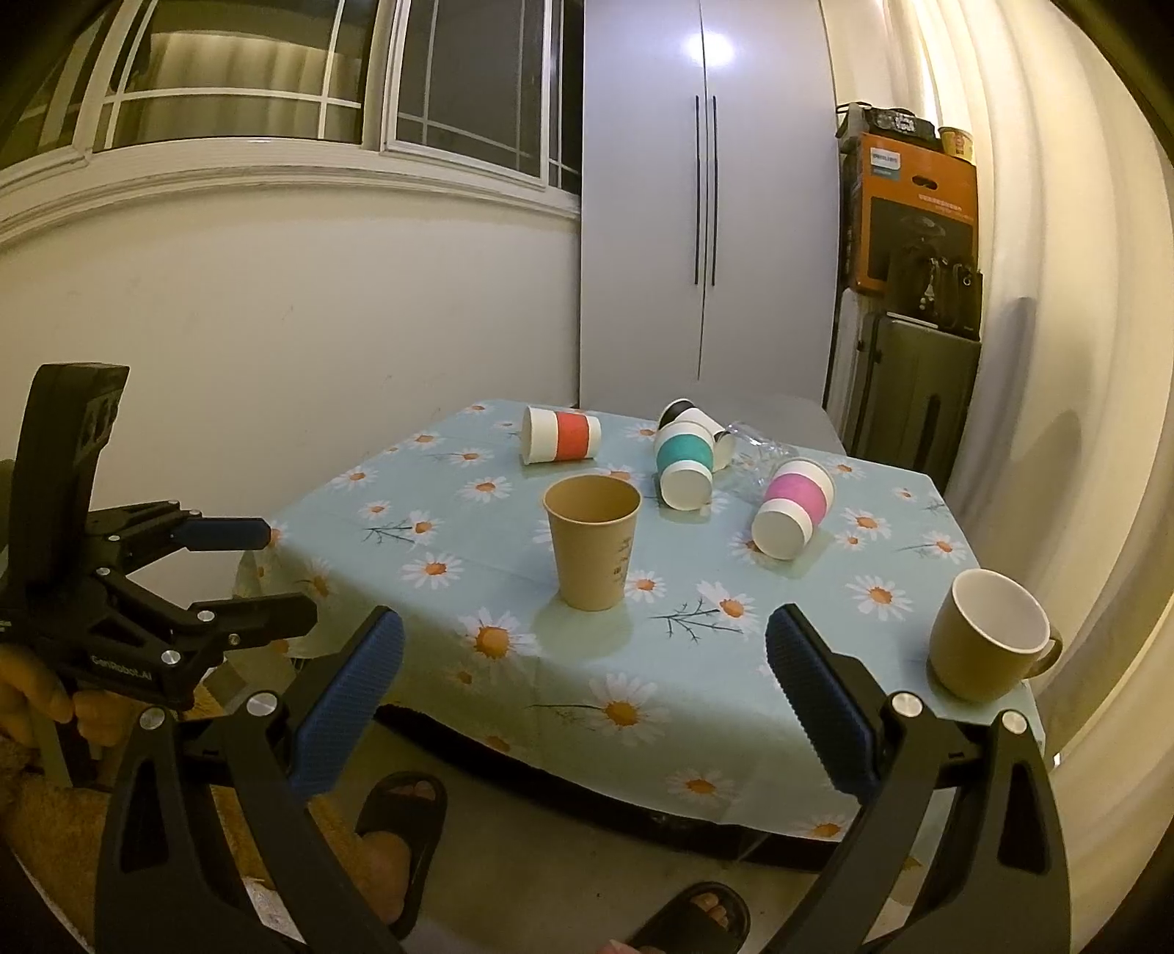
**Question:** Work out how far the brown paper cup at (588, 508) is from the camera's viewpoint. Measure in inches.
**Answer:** 13.7

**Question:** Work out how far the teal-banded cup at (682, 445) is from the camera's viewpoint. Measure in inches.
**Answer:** 18.7

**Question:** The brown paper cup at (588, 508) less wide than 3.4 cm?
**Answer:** no

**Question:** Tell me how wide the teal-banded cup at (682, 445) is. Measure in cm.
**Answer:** 6.0

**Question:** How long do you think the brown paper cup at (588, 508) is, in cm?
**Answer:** 10.2

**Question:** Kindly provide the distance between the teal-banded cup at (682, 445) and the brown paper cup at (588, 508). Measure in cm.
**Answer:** 17.6

